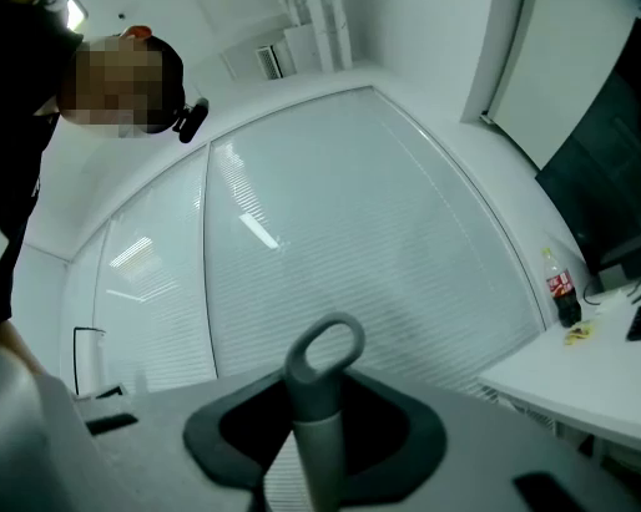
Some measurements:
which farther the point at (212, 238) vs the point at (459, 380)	the point at (212, 238)
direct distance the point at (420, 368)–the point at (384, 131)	101.5 centimeters
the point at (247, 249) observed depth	70.3 centimeters
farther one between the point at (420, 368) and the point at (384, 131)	the point at (384, 131)
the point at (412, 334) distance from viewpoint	49.1 centimeters
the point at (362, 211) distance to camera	67.2 centimeters
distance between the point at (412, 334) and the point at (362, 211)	45.0 centimeters
